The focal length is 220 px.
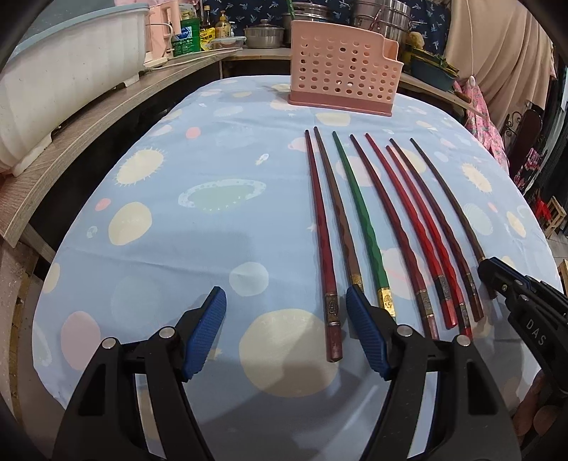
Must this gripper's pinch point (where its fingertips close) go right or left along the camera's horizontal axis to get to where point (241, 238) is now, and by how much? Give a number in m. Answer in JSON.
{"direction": "left", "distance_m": 0.030}

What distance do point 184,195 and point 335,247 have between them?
13.2 centimetres

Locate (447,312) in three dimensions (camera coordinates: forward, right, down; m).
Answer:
(0.111, 0.112, 0.057)

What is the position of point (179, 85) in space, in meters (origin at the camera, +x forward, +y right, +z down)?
(0.416, -0.268, -0.364)

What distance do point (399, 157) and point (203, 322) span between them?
25.6cm

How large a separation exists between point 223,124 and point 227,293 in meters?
0.226

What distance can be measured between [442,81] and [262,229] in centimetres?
102.2

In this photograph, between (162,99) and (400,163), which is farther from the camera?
(162,99)

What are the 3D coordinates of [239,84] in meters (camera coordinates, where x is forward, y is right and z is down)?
(0.397, -0.100, -0.321)

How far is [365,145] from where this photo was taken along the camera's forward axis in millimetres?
235

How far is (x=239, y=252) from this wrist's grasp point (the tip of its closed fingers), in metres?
0.038

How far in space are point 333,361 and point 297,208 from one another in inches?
4.40

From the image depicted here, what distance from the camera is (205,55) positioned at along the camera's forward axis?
45.1 centimetres

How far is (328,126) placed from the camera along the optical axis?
0.849 ft

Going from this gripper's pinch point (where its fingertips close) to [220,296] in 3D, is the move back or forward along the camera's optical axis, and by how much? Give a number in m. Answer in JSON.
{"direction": "back", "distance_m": 0.021}

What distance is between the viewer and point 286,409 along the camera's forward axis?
84mm

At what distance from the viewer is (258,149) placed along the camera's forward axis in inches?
8.56

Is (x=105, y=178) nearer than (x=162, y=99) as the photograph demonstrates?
Yes

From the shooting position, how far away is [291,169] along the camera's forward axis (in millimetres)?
198

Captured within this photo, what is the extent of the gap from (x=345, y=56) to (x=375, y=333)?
0.345m

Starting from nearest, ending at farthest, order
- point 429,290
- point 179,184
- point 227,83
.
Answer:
point 429,290, point 179,184, point 227,83

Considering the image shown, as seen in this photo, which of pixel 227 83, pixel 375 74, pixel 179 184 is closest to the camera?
pixel 179 184

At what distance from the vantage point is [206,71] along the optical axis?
51.3 centimetres

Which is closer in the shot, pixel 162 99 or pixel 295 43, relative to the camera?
pixel 295 43

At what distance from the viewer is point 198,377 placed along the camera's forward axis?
0.091m

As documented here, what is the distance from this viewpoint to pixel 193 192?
0.579ft

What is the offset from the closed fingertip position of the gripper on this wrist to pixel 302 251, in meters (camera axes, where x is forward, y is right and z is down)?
(0.014, 0.012, -0.020)
